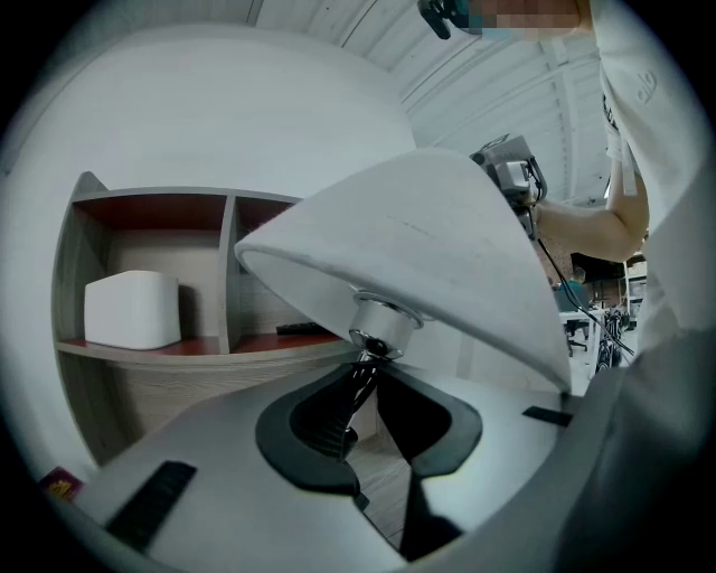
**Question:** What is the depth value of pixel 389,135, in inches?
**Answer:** 23.6

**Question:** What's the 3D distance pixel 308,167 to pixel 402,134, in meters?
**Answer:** 0.607

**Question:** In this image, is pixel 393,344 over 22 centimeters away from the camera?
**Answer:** No

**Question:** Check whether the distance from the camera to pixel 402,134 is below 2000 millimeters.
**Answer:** Yes

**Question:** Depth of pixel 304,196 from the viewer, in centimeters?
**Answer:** 37.4

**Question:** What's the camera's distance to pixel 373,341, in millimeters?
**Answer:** 101

